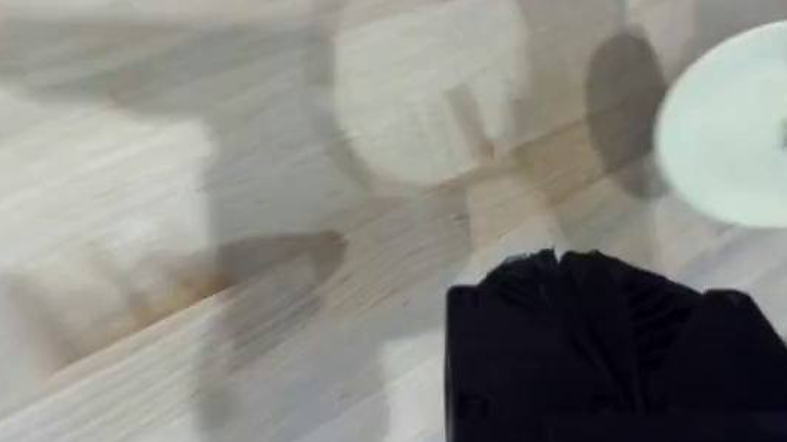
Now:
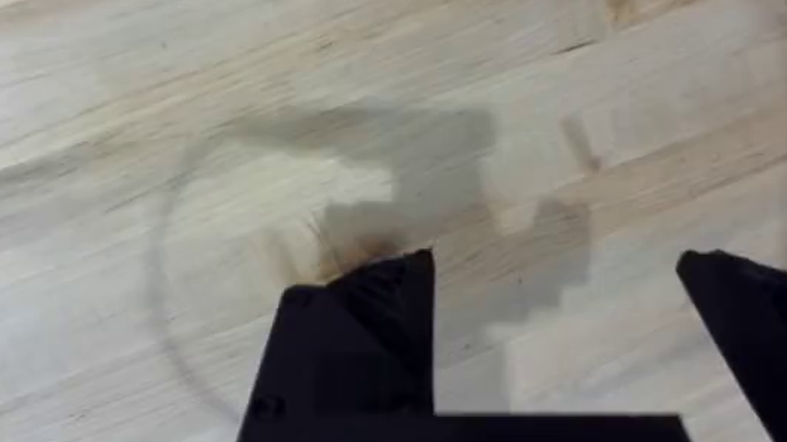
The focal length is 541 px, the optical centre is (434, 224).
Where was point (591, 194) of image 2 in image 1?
[484, 186]
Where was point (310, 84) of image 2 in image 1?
[62, 30]
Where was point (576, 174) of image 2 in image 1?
[468, 162]
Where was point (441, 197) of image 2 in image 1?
[295, 202]
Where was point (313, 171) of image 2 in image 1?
[82, 175]
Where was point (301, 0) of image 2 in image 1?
out of view
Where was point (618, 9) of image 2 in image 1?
out of view
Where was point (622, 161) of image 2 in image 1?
[517, 144]
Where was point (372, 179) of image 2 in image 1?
[187, 182]
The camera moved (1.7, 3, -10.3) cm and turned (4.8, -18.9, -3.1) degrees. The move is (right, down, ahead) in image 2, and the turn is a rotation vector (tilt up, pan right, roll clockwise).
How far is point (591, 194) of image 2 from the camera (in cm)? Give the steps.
Same point in image 1: (484, 186)
Lens distortion: small
Corrected for the turn = (484, 186) rotated by (-4.8, 18.9, 3.1) degrees = (678, 239)
Disparity in x = 678 - 591 = 87 px
Pixels from centre = 678 - 434 = 244 px
Depth = (focal length * move right - pixels from centre * move ahead) / disparity = (541 * 1.7 - 244 * (-10.3)) / 87 = (919.7 - (-2513.2)) / 87 = 3432.9 / 87 = 39.5 cm
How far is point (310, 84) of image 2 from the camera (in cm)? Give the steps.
Same point in image 1: (62, 30)
Lens distortion: small
Corrected for the turn = (62, 30) rotated by (-4.8, 18.9, 3.1) degrees = (296, 91)
Disparity in x = 296 - 310 = -14 px
Pixels from centre = 296 - 434 = -138 px
Depth = (focal length * move right - pixels from centre * move ahead) / disparity = (541 * 1.7 - (-138) * (-10.3)) / (-14) = (919.7 - 1421.4) / (-14) = -501.7 / (-14) = 35.8 cm
